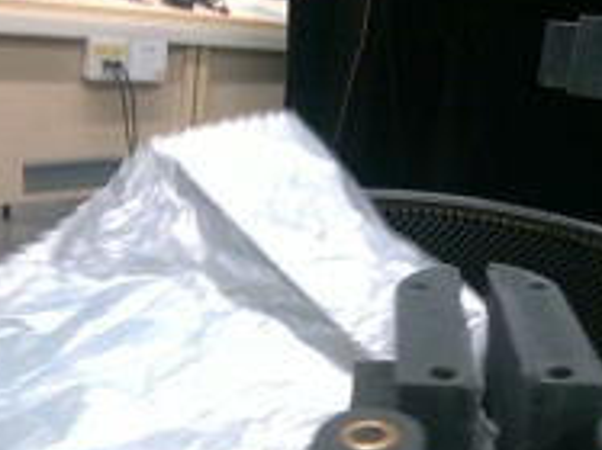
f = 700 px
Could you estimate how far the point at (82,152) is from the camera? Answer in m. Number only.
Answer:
1.60
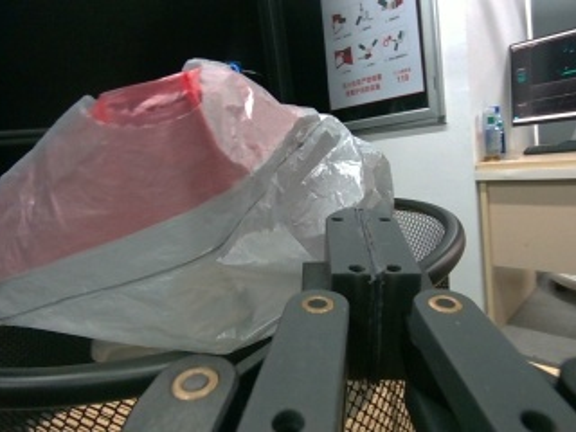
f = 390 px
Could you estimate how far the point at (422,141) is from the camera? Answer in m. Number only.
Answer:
1.59
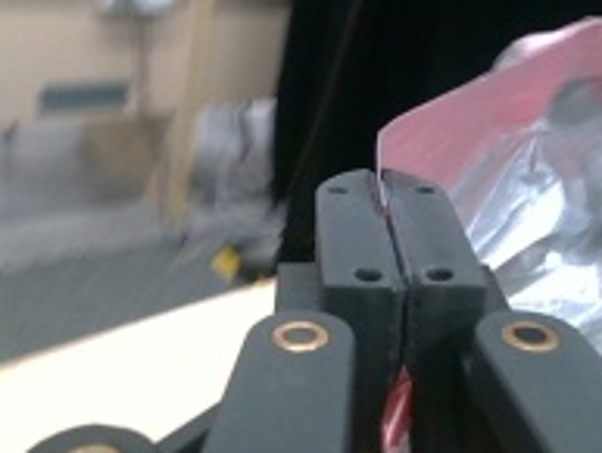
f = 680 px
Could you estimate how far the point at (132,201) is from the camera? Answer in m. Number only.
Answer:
1.90
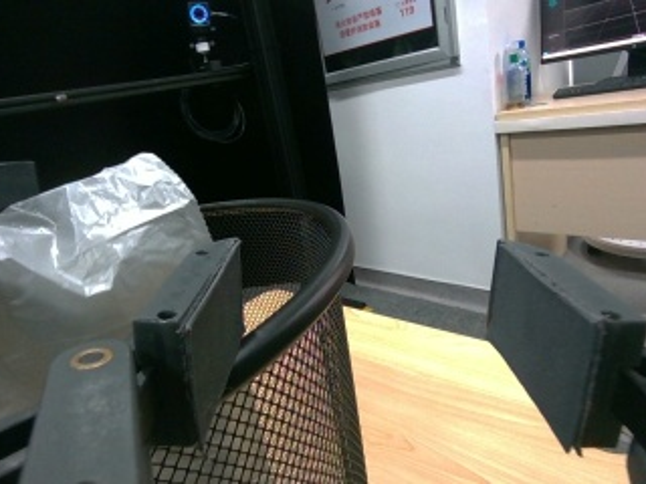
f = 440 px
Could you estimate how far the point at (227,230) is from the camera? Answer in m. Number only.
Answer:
0.27
